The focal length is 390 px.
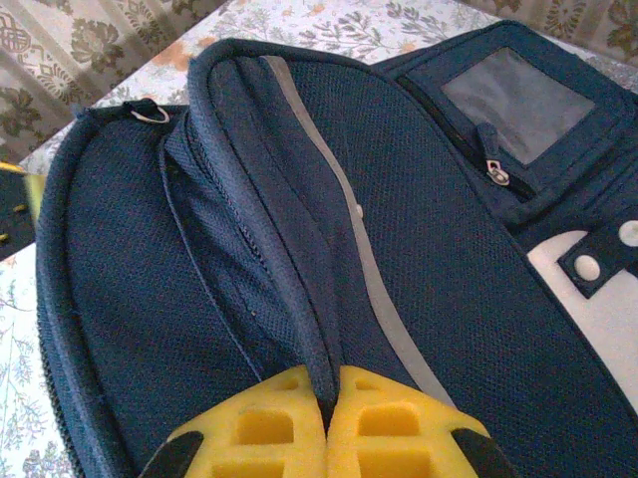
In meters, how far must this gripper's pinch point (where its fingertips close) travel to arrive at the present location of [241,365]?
0.028

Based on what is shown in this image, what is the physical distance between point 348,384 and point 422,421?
18 millimetres

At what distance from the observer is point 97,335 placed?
0.330 ft

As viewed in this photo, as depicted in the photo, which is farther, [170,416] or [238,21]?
[238,21]

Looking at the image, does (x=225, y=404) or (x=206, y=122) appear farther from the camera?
(x=206, y=122)

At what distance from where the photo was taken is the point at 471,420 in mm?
65

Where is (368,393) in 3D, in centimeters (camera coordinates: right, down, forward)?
(0.9, 3.0, 7.5)

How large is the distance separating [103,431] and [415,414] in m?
0.069

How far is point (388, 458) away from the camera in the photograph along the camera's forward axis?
58 millimetres

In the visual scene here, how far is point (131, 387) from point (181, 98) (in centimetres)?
43.3

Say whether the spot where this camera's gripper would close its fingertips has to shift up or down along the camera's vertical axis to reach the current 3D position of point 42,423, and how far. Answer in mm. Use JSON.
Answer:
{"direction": "down", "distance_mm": 118}

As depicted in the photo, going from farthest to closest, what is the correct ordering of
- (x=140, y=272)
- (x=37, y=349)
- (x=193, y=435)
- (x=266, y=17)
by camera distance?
(x=266, y=17), (x=37, y=349), (x=140, y=272), (x=193, y=435)

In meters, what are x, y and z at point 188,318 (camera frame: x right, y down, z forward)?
(-0.039, 0.023, 0.112)

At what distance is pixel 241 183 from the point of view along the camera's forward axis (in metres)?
0.091

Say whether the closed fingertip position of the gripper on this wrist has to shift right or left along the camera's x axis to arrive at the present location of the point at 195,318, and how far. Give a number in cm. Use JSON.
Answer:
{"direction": "left", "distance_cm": 3.8}

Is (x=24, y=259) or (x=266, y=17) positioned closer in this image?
(x=24, y=259)

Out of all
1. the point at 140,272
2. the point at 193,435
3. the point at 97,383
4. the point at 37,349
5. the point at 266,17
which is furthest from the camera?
the point at 266,17

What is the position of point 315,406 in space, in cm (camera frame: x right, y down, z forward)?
(-0.1, 3.0, 7.0)

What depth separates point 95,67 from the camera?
0.533 m

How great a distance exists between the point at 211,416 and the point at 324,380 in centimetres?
2.2

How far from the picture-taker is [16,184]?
7.68 inches

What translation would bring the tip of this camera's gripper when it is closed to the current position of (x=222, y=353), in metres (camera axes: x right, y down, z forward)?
(-0.029, -0.003, 0.016)

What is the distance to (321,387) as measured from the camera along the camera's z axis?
0.247 ft

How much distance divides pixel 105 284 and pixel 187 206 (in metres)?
0.034

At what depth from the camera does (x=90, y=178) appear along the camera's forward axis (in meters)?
0.127

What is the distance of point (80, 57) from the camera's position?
515 mm

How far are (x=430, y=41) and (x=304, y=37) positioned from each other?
14.7 centimetres
